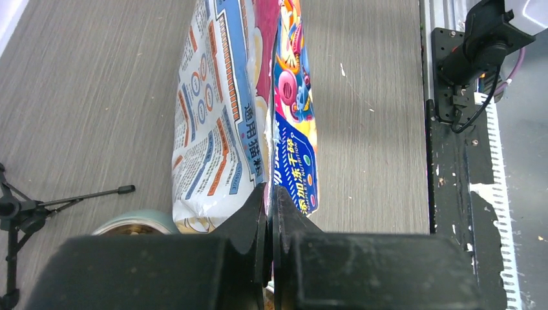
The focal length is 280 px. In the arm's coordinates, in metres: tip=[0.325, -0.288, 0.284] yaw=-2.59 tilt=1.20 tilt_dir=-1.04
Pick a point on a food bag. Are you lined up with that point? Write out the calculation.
Food bag: pixel (229, 144)
Where the gripper would land if lowered straight down: (267, 190)
Gap right in the image ~ -0.028 m
Gap up in the image ~ 0.049 m
Image right, in the arm's axes = (cos(yaw), sin(yaw)) = (cos(-2.59), sin(-2.59)) = (-0.852, -0.524)
Image up, in the arm's axes = (-sin(yaw), cos(yaw)) = (0.524, -0.852)
Move = gap right * image right + gap up * image up = -0.028 * (-0.852, -0.524) + 0.049 * (0.524, -0.852) = (0.050, -0.027) m
Goal = tip + move = (0.325, -0.288) + (0.050, -0.027) = (0.375, -0.315) m
Length of the move = sqrt(0.050**2 + (-0.027)**2) = 0.057 m
Lined up (within 0.02 m)? 0.057 >= 0.02, so no
